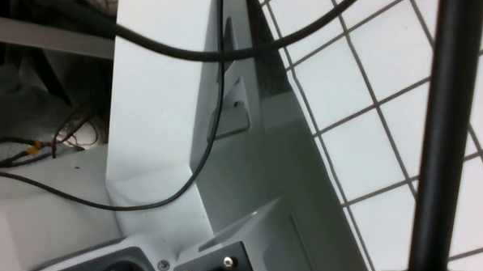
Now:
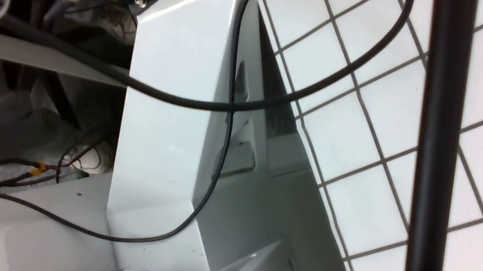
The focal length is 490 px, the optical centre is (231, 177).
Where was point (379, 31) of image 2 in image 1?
out of view
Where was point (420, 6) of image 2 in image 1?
out of view
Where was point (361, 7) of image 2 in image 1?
out of view
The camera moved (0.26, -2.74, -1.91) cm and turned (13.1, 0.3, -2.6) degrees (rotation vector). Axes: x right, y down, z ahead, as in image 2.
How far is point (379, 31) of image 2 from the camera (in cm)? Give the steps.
Match in image 1: out of view, so can't triangulate
Estimated depth ≈ 31.6 cm
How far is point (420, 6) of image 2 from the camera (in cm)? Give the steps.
Match in image 1: out of view, so can't triangulate
Estimated depth ≈ 30.4 cm
